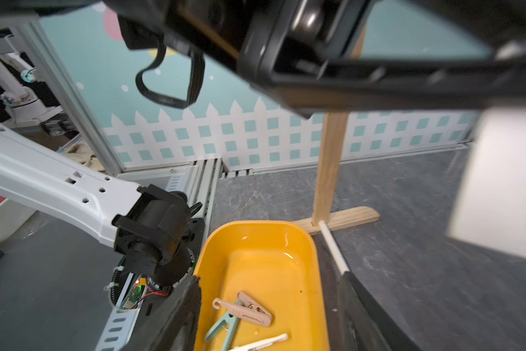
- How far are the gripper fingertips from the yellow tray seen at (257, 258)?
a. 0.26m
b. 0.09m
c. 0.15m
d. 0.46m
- a
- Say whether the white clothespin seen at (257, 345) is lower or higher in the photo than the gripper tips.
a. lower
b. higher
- a
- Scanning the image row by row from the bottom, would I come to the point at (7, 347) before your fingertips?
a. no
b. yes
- b
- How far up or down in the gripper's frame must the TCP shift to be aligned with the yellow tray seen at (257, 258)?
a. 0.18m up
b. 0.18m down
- b
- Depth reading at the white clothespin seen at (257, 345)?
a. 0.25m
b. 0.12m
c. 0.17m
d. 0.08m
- a
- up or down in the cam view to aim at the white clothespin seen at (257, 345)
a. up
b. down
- b
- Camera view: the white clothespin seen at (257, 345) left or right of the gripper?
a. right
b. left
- b
